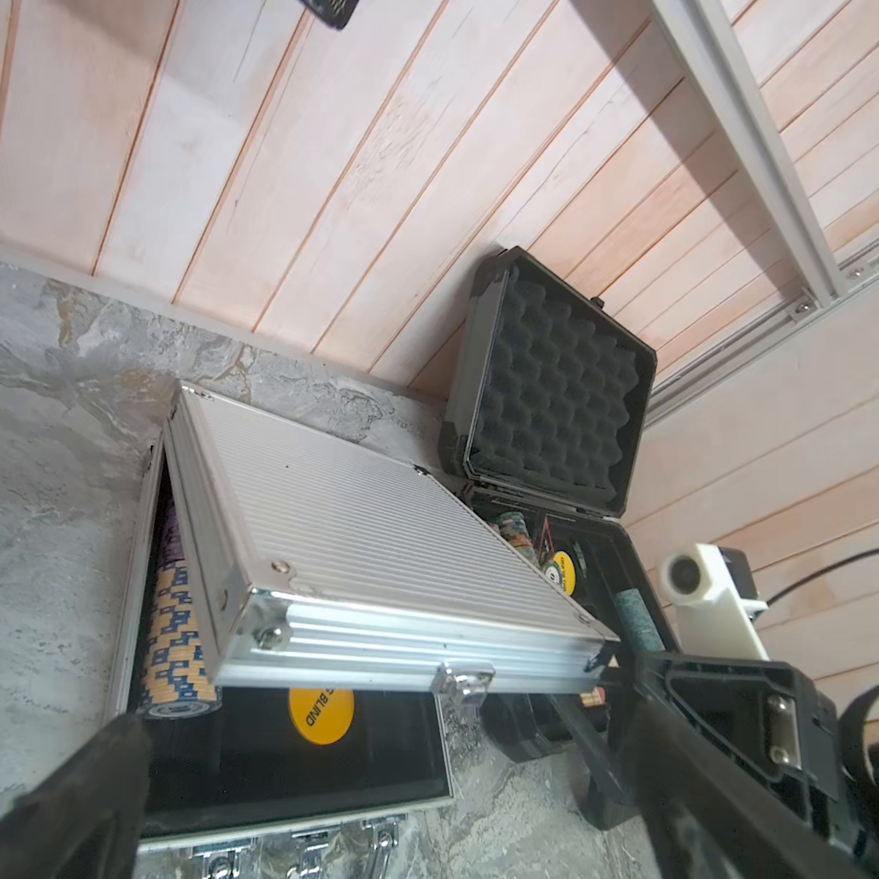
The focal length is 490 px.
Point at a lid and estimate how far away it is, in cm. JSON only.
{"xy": [551, 382], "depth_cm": 54.6}
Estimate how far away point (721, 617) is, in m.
0.271
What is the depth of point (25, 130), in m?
0.319
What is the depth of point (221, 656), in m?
0.152
